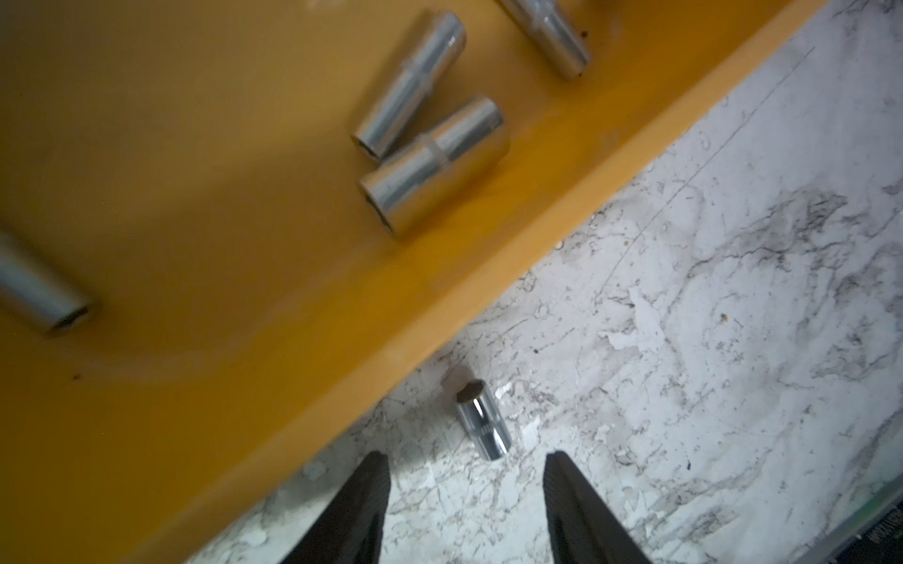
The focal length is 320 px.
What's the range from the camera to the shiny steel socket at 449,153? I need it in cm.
9 centimeters
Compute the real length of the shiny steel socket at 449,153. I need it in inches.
2 inches
